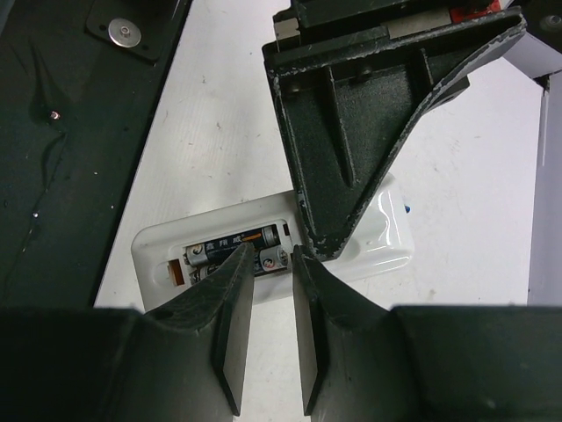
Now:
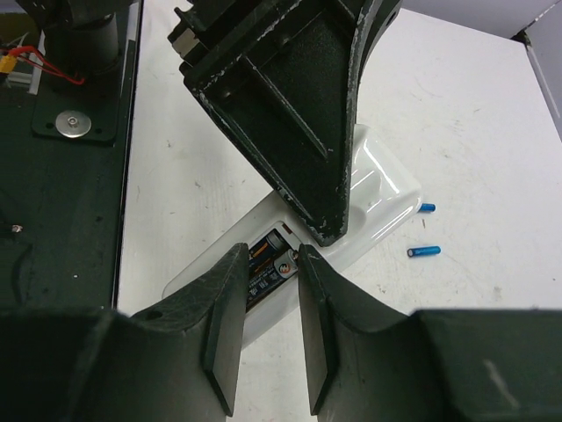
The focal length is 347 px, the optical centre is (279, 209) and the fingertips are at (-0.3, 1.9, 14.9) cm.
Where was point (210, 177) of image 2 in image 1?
[231, 122]
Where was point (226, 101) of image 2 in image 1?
[291, 95]
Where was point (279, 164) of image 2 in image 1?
[309, 172]
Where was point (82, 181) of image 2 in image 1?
[119, 90]
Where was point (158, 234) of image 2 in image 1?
[173, 158]
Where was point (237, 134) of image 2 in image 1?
[288, 128]
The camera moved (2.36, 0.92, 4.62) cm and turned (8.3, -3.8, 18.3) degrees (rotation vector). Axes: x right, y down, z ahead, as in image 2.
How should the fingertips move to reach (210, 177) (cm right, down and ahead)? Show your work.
In image 1: (231, 122)
Lens distortion: small
Without the rotation = (231, 122) rotated by (-8.3, 3.8, -18.3) degrees = (238, 189)
Parallax in x = 238 - 210 = 28 px
Pixels from centre = 238 - 279 = -41 px
Depth = (focal length * move right - pixels from centre * move ahead) / parallax = (347 * 2.36 - (-41) * 4.62) / 28 = (818.92 - (-189.42)) / 28 = 1008.34 / 28 = 36.0 cm
Right of the camera = (x - centre x) * depth / focal length = (210 - 279) * 36.0 / 347 = -7.2 cm
Down from the camera = (y - centre y) * depth / focal length = (177 - 209) * 36.0 / 347 = -3.3 cm
Offset = (right, down, depth) - fingertips = (-7.2, -3.3, 36.0) - (-0.3, 1.9, 14.9) = (-6.9, -5.2, 21.1) cm
Between the fingers? no
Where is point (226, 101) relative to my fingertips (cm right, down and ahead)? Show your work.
In image 1: (291, 95)
Lens distortion: small
Without the rotation = (291, 95) rotated by (-8.3, 3.8, -18.3) degrees = (286, 146)
Parallax in x = 286 - 226 = 60 px
Pixels from centre = 286 - 279 = 7 px
Depth = (focal length * move right - pixels from centre * move ahead) / parallax = (347 * 2.36 - 7 * 4.62) / 60 = (818.92 - 32.34) / 60 = 786.58 / 60 = 13.1 cm
Right of the camera = (x - centre x) * depth / focal length = (226 - 279) * 13.1 / 347 = -2.0 cm
Down from the camera = (y - centre y) * depth / focal length = (101 - 209) * 13.1 / 347 = -4.1 cm
Offset = (right, down, depth) - fingertips = (-2.0, -4.1, 13.1) - (-0.3, 1.9, 14.9) = (-1.7, -6.0, -1.8) cm
Between the fingers? no
